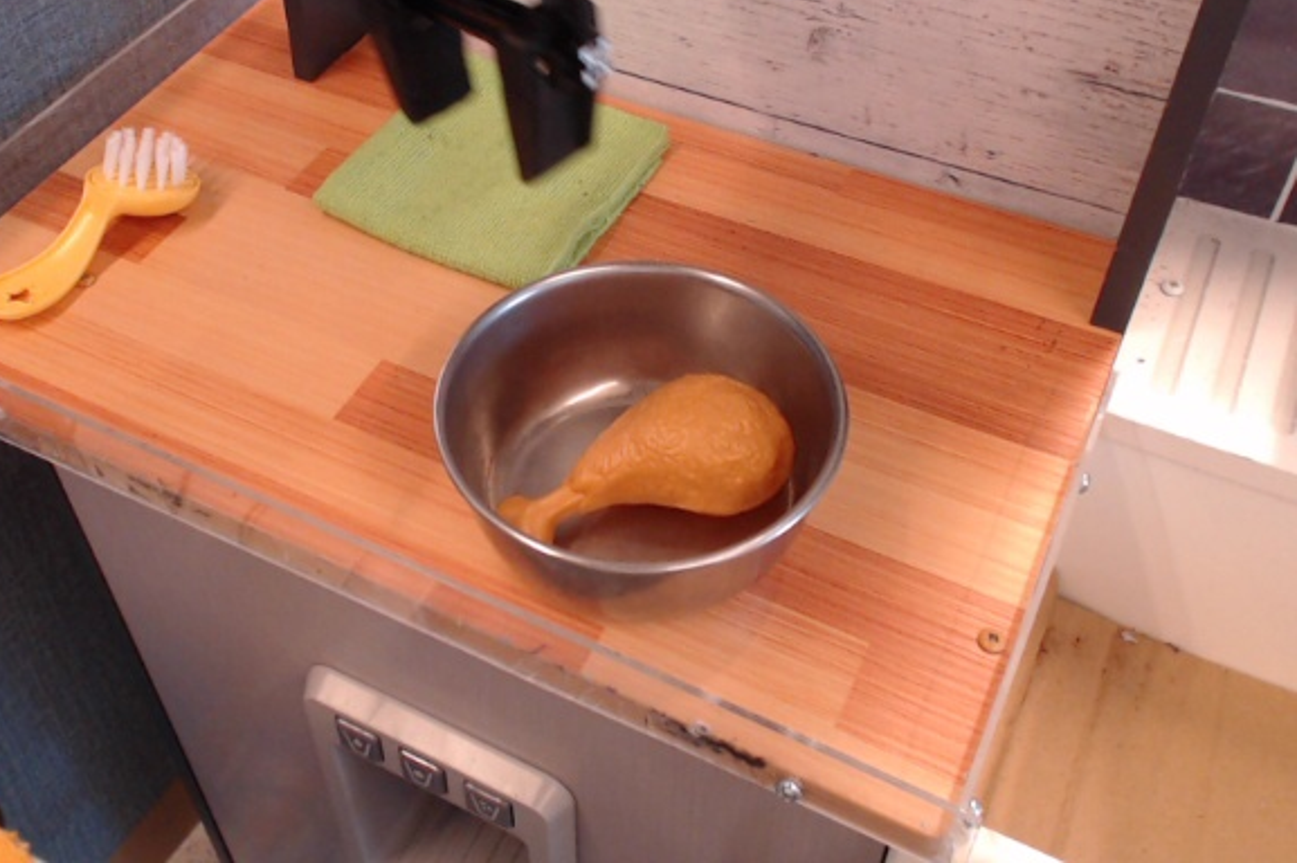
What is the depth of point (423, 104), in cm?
44.2
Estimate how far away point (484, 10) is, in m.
0.392
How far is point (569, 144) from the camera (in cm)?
41.2
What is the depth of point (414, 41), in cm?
42.8
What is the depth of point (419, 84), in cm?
43.7
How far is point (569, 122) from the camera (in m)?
0.408
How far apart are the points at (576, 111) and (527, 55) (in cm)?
3.9
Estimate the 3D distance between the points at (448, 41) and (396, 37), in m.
0.021
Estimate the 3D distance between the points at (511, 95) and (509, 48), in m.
0.016
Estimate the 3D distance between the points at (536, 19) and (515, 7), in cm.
1.9
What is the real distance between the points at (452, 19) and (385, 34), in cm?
2.7
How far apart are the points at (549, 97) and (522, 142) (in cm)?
2.1
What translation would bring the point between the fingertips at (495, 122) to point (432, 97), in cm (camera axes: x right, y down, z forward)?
-2.1, -1.0, 1.2
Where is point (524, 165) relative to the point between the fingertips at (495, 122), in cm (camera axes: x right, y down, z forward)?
1.0, 1.6, -2.4
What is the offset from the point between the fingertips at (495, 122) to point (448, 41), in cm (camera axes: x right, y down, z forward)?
-1.6, -2.7, 0.7
